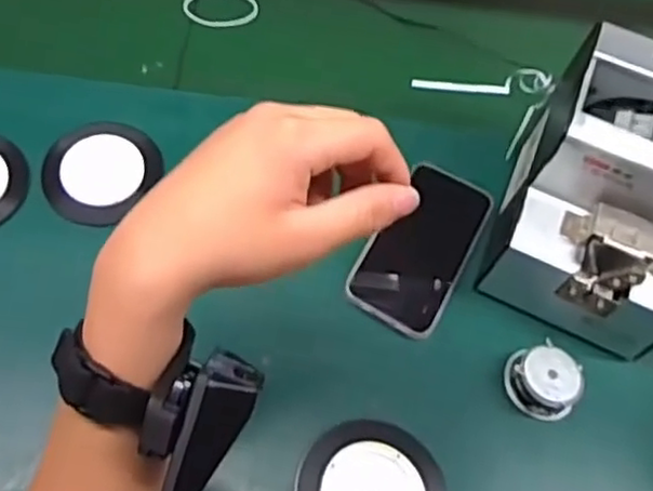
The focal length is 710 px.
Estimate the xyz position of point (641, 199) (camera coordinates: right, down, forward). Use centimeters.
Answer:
(22.1, -3.6, 53.6)

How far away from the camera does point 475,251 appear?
60.0cm

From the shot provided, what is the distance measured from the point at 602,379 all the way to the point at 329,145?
340mm

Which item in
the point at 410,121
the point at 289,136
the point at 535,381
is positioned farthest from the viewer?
the point at 410,121

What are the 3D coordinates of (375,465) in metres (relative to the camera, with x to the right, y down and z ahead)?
(0.030, 0.146, 0.513)

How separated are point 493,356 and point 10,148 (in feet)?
1.379

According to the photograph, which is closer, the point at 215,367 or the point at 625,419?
the point at 215,367

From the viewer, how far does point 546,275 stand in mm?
575

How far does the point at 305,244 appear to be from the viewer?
31.9 cm

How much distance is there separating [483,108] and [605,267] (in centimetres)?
22.9

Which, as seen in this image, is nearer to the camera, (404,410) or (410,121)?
(404,410)

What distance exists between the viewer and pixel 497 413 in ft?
1.801

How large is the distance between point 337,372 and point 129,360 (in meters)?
0.243

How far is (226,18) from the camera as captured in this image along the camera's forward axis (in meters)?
0.702

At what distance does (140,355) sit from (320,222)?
0.102m

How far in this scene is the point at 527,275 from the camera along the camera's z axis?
0.576 meters

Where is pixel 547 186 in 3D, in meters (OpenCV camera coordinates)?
(0.157, -0.045, 0.534)

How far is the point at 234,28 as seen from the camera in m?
0.694

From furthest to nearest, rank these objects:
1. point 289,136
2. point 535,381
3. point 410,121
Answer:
point 410,121, point 535,381, point 289,136

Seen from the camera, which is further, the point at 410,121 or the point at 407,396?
the point at 410,121

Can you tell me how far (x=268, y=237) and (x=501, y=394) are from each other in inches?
12.03

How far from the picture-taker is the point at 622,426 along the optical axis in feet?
1.805

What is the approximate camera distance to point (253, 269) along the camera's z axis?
0.314m
